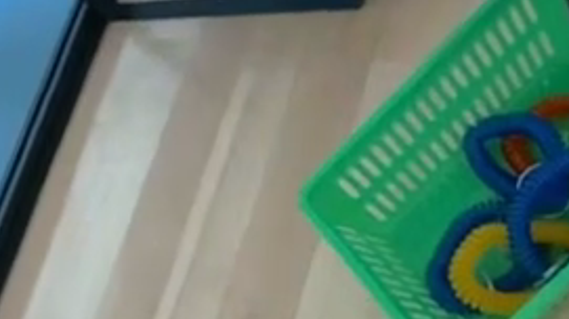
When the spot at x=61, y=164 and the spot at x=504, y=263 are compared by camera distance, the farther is the spot at x=61, y=164.
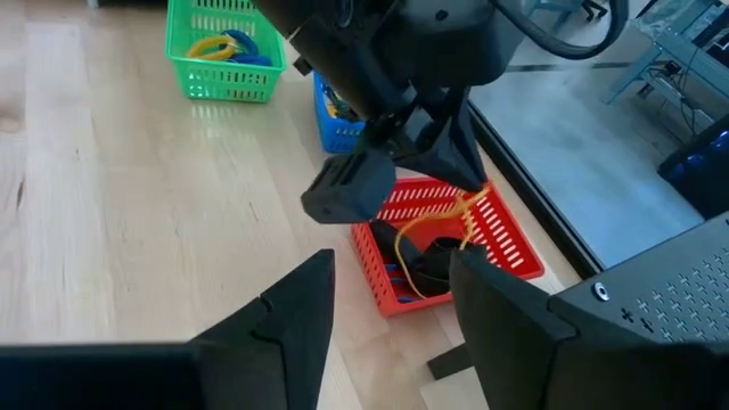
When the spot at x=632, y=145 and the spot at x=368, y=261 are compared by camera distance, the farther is the spot at x=632, y=145.
